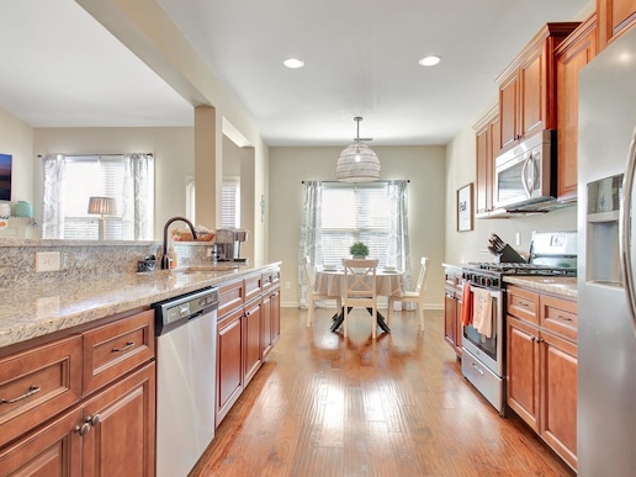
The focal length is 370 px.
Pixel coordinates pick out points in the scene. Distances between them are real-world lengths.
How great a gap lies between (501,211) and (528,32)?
1.39 m

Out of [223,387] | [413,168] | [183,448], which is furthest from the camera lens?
[413,168]

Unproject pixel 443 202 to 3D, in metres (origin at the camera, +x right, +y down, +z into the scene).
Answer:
(2.05, -0.58, 6.07)

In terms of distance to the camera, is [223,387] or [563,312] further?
[223,387]

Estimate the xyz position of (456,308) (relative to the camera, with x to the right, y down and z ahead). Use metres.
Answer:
(1.24, 0.63, 3.29)

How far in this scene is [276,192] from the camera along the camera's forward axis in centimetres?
632

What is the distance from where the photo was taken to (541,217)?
10.2ft

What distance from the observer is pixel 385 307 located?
19.4 ft

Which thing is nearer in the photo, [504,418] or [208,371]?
[208,371]

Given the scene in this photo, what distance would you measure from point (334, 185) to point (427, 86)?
2603 mm

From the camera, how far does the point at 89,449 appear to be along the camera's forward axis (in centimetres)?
102

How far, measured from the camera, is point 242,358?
2490mm

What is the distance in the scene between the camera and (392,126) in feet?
16.7

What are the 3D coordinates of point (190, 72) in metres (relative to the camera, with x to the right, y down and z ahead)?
(-1.02, -1.33, 3.07)

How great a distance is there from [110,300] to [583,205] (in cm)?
172

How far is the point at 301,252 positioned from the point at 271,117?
2.24 metres

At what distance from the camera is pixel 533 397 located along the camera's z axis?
1950 millimetres

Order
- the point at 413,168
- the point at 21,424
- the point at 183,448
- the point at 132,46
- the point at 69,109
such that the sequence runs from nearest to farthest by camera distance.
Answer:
the point at 21,424
the point at 183,448
the point at 132,46
the point at 69,109
the point at 413,168

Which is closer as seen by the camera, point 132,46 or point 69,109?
point 132,46

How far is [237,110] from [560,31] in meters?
3.16

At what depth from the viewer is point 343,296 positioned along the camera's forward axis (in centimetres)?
430

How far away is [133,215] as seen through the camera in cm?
557

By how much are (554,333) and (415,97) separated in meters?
3.11
